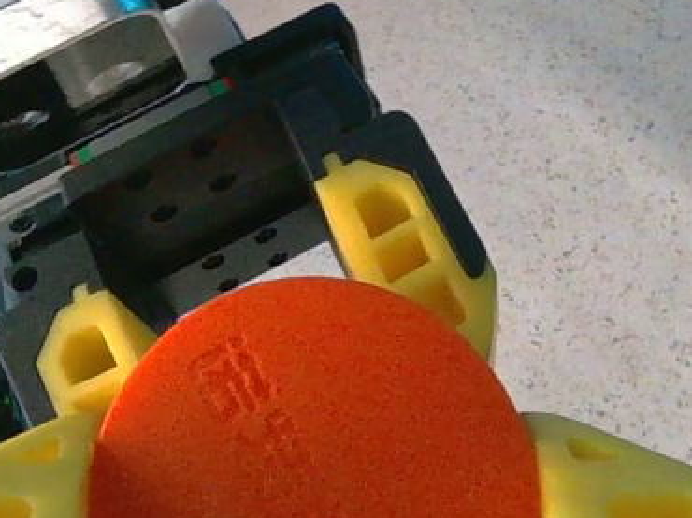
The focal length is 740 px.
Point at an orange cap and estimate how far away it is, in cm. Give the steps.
Location: (313, 462)
Edges: (94, 454), (533, 454)
Size in the image = 533 - 94 = 439 px
Physical size ~ 4.5 cm
Depth = focal length * physical size / size in the image = 740 * 4.5 / 439 = 7.6 cm
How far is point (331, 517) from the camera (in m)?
0.072
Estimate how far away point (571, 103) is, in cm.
43.6
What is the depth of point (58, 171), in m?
0.169
